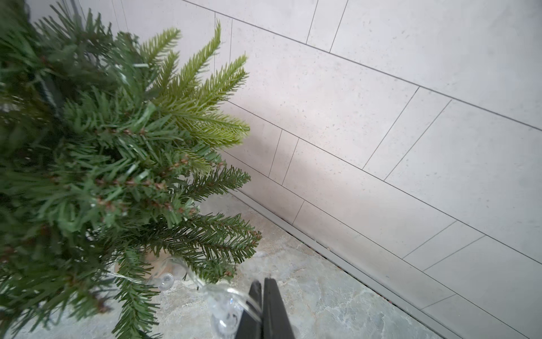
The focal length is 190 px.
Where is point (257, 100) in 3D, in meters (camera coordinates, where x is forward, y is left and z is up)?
(0.367, 0.012, 0.138)

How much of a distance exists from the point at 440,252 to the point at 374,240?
98 millimetres

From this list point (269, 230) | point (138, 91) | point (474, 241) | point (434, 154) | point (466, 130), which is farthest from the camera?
point (269, 230)

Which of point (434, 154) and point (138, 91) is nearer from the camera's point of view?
point (138, 91)

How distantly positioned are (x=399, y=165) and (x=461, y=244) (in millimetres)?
156

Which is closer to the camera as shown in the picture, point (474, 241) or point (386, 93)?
point (386, 93)

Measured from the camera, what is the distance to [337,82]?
0.927 feet

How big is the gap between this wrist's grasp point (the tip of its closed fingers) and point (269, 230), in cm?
34.9

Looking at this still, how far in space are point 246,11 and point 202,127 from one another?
240 mm

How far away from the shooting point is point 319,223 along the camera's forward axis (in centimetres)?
43.5

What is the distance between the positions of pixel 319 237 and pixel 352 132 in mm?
250

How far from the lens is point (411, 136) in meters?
0.268

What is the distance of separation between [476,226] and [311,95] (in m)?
0.305

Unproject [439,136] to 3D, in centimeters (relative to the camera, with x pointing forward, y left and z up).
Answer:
(25.1, -23.4, 5.1)

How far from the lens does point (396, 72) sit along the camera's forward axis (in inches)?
9.56

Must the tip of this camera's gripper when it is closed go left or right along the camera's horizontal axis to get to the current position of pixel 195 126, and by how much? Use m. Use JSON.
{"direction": "left", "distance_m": 0.061}

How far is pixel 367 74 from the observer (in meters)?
0.260

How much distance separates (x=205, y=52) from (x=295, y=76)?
0.591 ft

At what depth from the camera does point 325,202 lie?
0.400m

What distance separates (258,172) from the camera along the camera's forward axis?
0.463 meters

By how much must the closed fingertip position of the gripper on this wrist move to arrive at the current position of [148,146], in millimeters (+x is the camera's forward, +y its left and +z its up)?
(32, 78, 70)

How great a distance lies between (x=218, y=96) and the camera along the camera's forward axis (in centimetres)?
18.4

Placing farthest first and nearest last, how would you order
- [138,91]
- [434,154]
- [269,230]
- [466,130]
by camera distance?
1. [269,230]
2. [434,154]
3. [466,130]
4. [138,91]

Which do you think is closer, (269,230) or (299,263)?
(299,263)

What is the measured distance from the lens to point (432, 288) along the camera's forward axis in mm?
363

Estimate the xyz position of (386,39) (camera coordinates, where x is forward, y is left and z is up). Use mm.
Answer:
(233, -151, 158)

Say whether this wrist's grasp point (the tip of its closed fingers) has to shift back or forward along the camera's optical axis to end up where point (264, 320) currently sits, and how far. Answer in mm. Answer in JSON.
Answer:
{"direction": "back", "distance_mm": 29}
